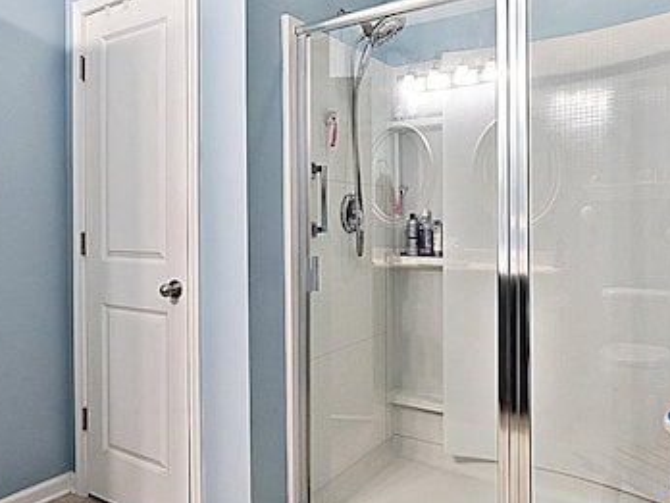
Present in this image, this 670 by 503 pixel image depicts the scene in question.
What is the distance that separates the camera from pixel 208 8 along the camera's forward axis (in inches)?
81.4

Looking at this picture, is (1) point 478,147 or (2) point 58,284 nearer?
(1) point 478,147

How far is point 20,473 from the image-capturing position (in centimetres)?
236

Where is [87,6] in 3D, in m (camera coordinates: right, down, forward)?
(-1.03, -1.02, 2.40)

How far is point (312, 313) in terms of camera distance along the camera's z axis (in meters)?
2.32

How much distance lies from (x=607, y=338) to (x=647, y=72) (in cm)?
87

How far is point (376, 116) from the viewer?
7.44ft

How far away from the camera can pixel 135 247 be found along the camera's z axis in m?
2.35

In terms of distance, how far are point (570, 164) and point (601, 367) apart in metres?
0.68

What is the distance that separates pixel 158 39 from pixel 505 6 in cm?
124

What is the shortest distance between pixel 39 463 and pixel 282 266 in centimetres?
131

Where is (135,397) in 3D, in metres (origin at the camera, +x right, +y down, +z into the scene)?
(-0.79, 0.58, 2.37)

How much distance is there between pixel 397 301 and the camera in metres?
2.33

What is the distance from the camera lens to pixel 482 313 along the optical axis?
6.97ft

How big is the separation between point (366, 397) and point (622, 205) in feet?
3.72

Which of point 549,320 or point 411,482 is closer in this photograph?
point 549,320

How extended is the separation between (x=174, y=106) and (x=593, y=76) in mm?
1435

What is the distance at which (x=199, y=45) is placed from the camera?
2.10m

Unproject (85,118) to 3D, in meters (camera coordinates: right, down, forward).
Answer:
(-1.05, -0.56, 2.45)

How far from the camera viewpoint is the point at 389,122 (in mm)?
2245

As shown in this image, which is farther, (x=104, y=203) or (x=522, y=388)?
(x=104, y=203)
